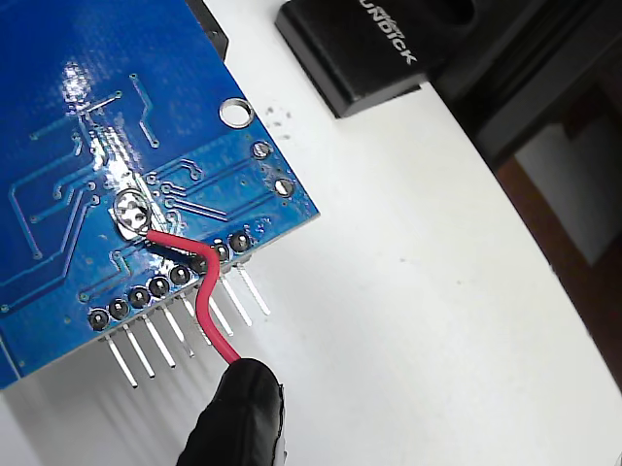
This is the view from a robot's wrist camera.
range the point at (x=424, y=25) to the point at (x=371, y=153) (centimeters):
5.4
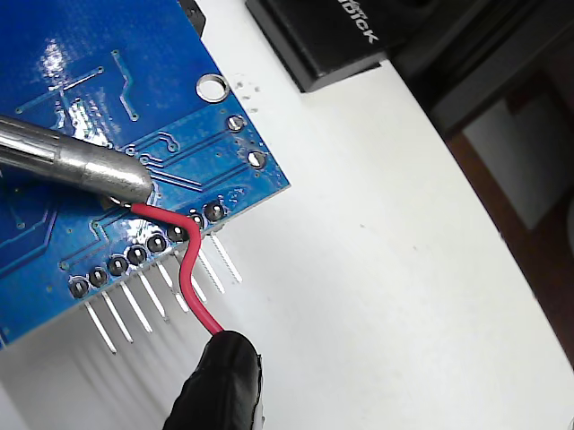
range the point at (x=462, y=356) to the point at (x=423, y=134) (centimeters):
8.9
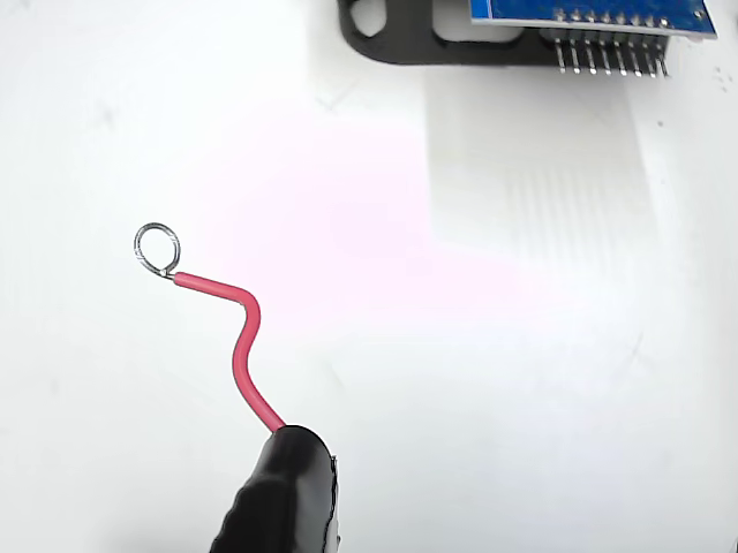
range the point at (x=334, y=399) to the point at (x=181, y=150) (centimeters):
13.4
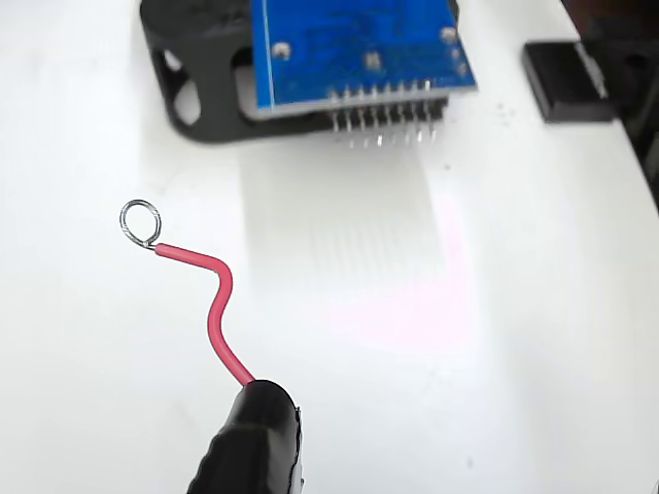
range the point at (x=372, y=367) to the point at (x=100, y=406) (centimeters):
12.1
